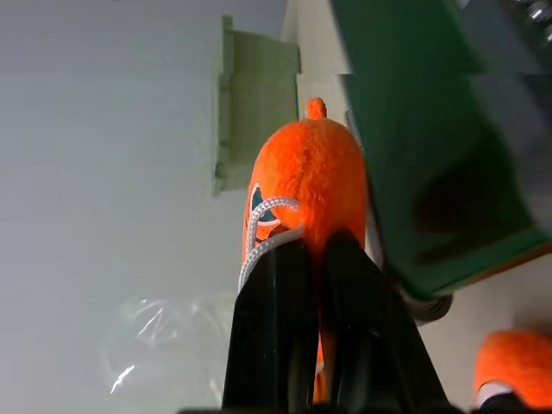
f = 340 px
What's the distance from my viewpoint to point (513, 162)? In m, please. 0.112 meters.
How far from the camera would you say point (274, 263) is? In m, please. 0.070 meters.
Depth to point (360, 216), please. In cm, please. 8.9 centimeters.
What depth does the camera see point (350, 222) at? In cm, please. 8.5 centimeters.
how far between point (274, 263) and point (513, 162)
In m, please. 0.093 meters.
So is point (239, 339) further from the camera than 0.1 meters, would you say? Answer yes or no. No.
